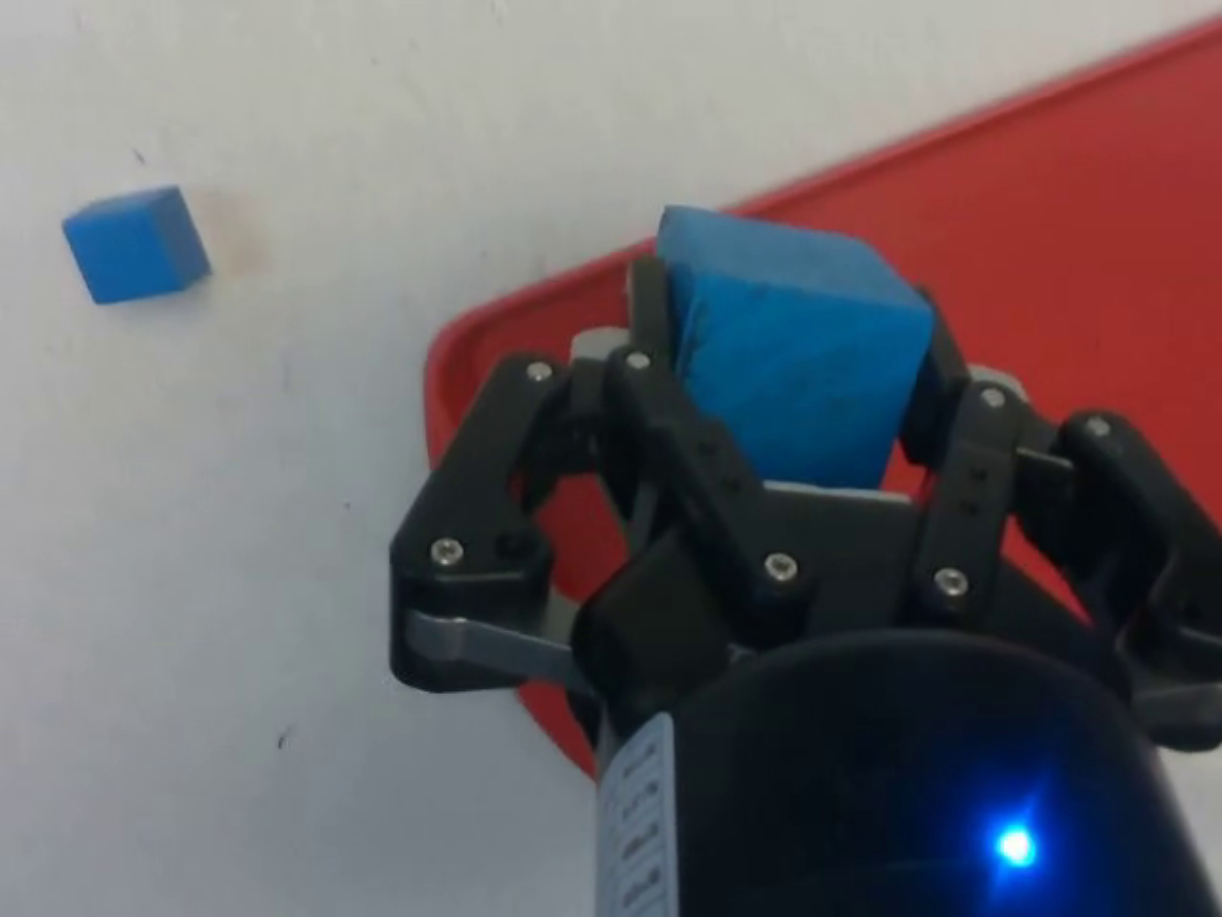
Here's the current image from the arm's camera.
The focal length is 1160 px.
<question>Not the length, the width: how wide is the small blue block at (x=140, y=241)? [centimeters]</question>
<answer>3.9 centimeters</answer>
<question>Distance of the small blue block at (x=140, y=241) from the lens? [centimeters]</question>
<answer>36.6 centimeters</answer>
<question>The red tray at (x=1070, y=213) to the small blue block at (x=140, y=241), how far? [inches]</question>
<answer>11.8 inches</answer>
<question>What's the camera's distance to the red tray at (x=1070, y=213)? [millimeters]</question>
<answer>386 millimeters</answer>
